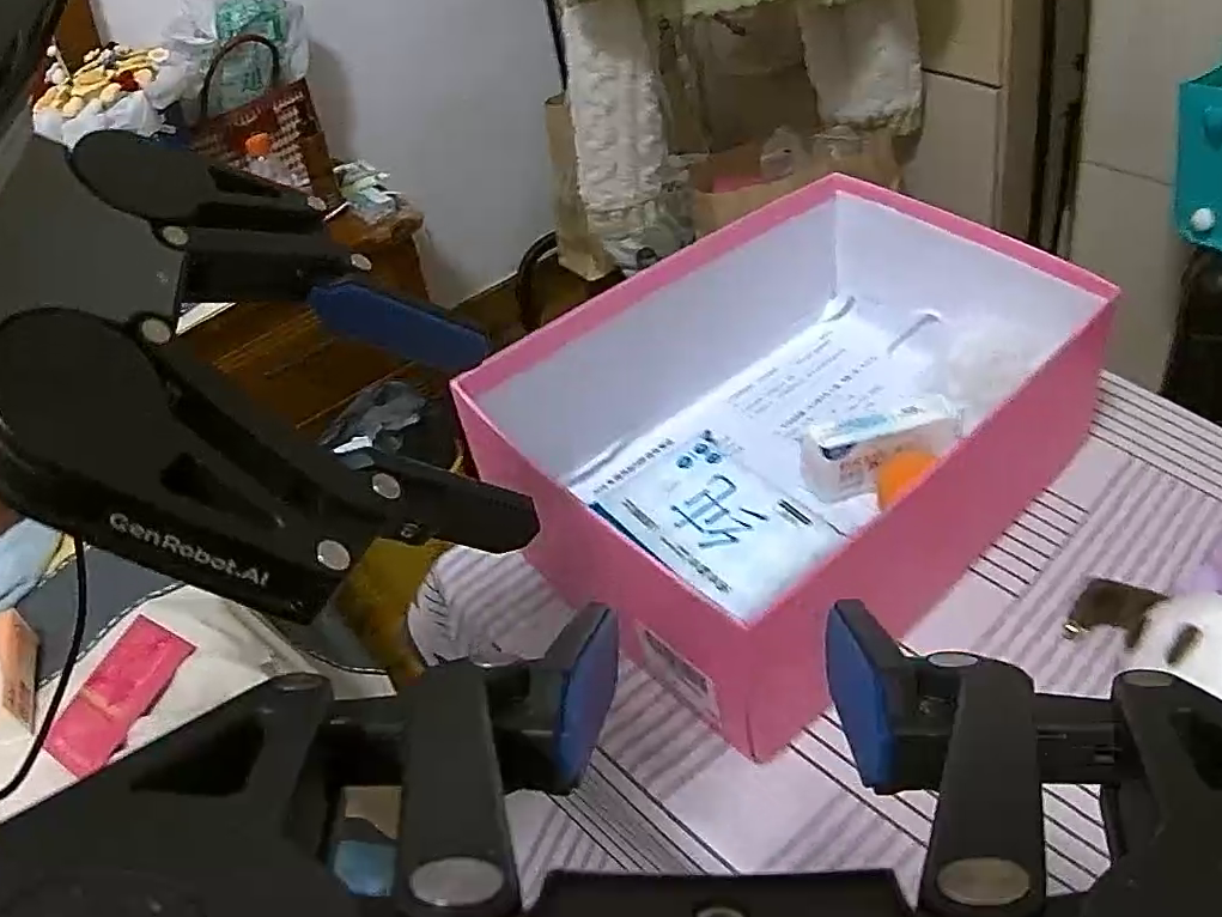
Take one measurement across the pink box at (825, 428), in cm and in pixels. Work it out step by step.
Real size ≈ 23.3 cm
Opposite edges: (670, 259), (960, 574)
Size in the image = √((960 - 670)² + (574 - 259)²) = 428 px
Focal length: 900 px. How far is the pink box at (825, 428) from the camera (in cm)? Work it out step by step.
Depth = focal length · real size / size in the image = 900 · 23.3 / 428 = 49.0 cm
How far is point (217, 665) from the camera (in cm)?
72.1
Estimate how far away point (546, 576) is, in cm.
45.7
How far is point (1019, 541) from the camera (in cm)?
46.1
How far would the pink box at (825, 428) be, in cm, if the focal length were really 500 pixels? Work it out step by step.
Depth = focal length · real size / size in the image = 500 · 23.3 / 428 = 27.2 cm
